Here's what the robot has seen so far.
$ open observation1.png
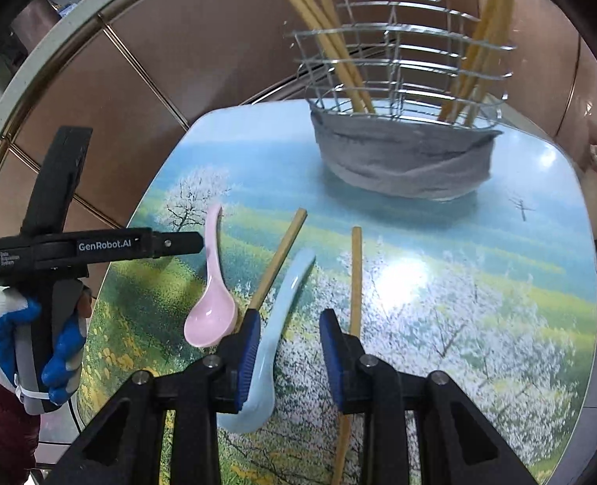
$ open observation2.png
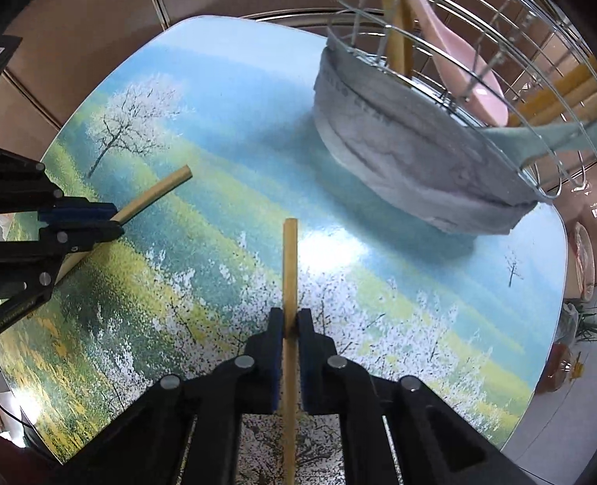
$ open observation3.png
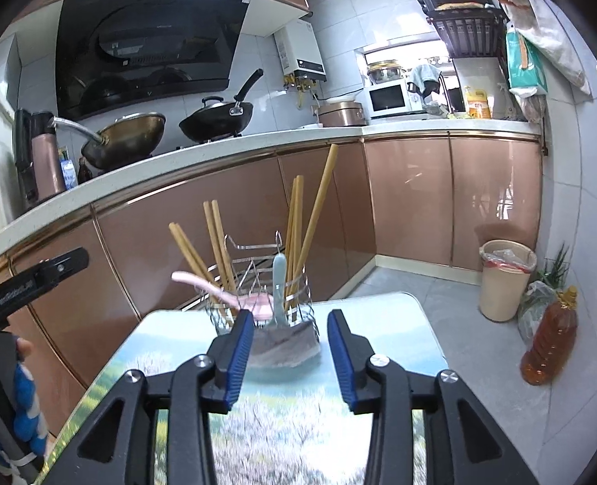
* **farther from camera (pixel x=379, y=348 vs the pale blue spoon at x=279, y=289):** pixel x=379, y=348
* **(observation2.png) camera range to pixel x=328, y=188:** 14.4 cm
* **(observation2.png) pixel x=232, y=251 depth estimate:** 13.3 cm
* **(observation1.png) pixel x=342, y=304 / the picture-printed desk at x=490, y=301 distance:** 11.4 cm
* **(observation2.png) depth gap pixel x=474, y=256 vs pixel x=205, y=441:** 9.7 cm
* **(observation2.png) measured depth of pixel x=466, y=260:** 13.8 cm
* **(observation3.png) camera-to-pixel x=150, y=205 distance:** 47.0 cm
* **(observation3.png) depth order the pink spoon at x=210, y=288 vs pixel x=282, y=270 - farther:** the pink spoon at x=210, y=288
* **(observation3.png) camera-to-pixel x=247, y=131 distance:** 125.1 cm
